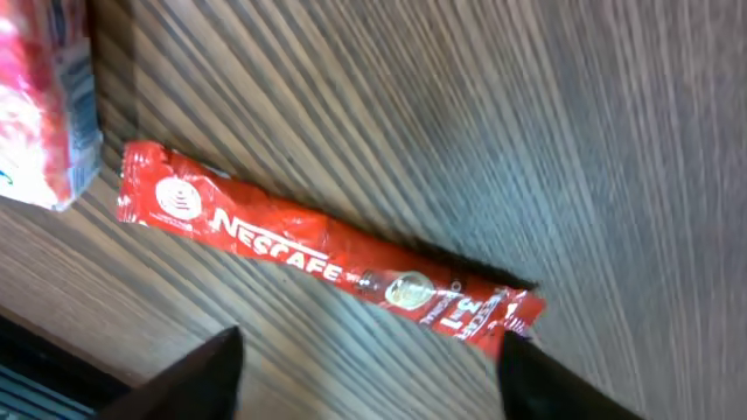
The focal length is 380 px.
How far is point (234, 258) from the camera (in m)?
0.151
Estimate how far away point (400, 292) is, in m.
0.140
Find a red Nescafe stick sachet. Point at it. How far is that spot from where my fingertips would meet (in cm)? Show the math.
Where the fingertips would meet: at (369, 347), depth ≈ 9.5 cm
Red Nescafe stick sachet: at (327, 252), depth ≈ 13.4 cm
Ahead = object depth - fingertip depth = 13.4 - 9.5 = 3.9 cm
Right of the fingertips ≈ -1.5 cm
Down from the fingertips ≈ -1.9 cm
Straight-line distance = sqrt(ahead^2 + right^2 + down^2) = sqrt(3.9^2 + (-1.5)^2 + (-1.9)^2) = 4.6 cm
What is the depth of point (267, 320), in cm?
17.5
